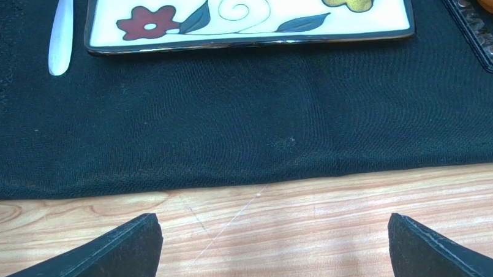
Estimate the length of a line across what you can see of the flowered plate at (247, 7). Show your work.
Actual size: about 21.2 cm
Opposite edges: (89, 7), (411, 7)
Size in the image = 411 - 89 = 322 px
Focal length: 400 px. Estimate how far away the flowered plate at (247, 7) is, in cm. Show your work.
Distance from the camera = focal length * actual size / size in the image = 400 * 21.2 / 322 = 26.3 cm
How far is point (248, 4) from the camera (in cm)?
27.2
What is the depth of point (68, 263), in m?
0.096
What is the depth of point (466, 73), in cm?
25.2
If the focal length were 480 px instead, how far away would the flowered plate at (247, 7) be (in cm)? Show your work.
Distance from the camera = focal length * actual size / size in the image = 480 * 21.2 / 322 = 31.6 cm
